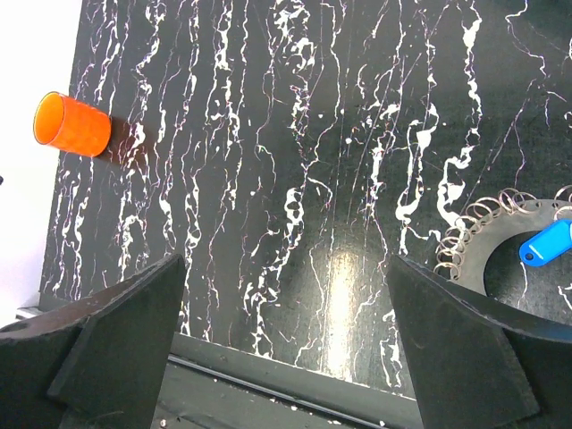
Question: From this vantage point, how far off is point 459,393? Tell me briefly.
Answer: About 8.8 centimetres from the camera.

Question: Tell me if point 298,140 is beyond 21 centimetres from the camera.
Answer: yes

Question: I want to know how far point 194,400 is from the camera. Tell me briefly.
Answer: About 44.9 centimetres.

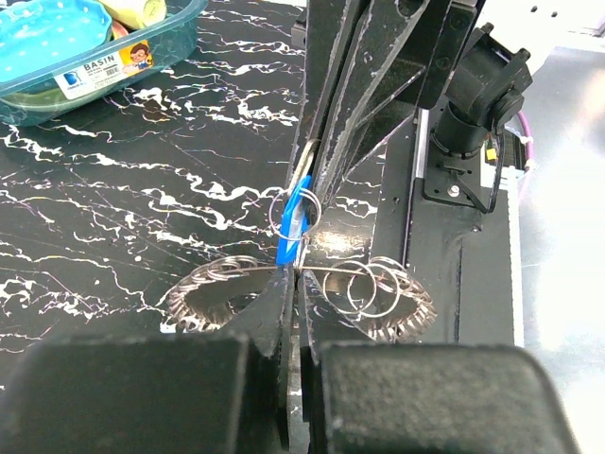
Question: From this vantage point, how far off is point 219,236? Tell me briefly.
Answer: About 43.1 centimetres from the camera.

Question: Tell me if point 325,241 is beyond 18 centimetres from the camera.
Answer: yes

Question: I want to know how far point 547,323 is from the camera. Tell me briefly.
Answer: About 39.3 centimetres.

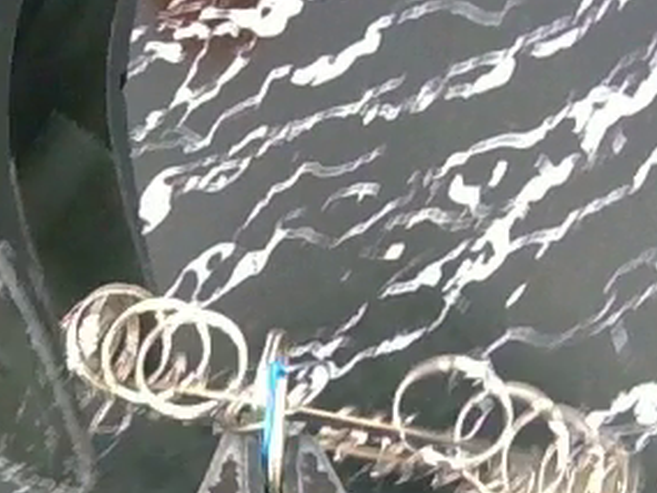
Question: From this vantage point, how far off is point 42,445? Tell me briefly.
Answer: About 18.8 centimetres from the camera.

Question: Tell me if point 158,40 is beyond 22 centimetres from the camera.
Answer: yes

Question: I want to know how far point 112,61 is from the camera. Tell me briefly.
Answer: About 22.4 centimetres.

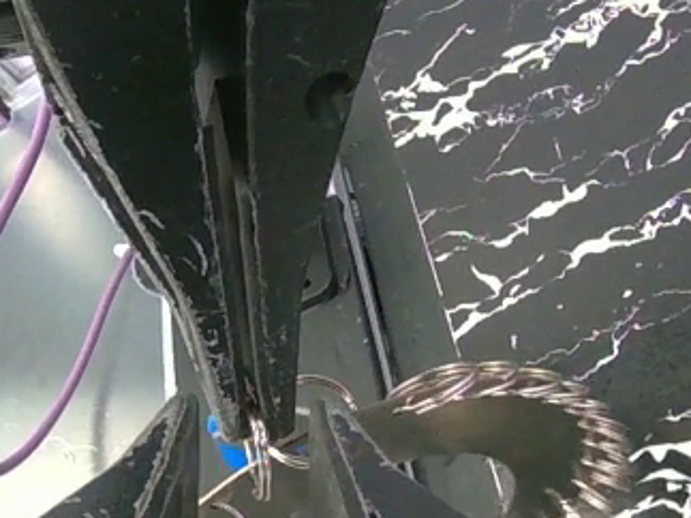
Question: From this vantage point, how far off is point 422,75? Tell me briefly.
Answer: About 52.6 centimetres from the camera.

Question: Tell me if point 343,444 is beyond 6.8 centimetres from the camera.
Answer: yes

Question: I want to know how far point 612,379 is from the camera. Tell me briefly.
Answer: About 37.0 centimetres.

